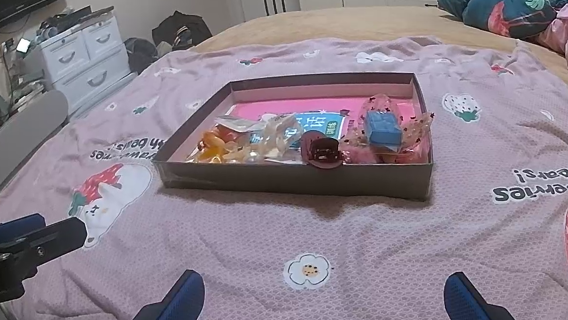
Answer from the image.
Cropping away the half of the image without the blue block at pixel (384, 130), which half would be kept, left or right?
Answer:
right
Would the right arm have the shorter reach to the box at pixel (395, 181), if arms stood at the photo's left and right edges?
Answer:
yes
